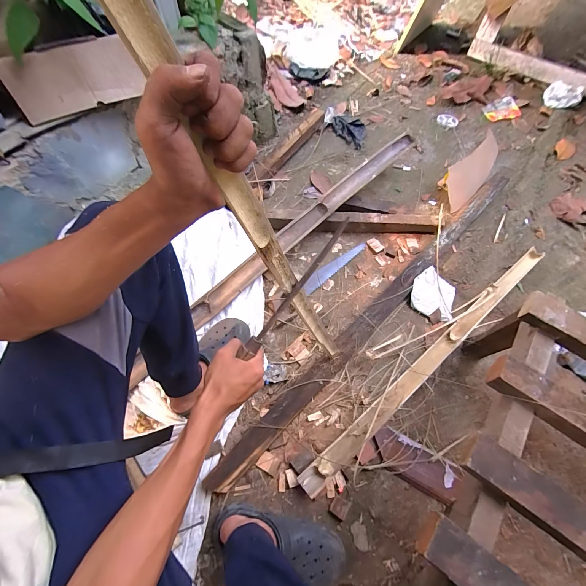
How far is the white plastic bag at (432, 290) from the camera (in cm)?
88.9
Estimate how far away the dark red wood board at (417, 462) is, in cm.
68.5
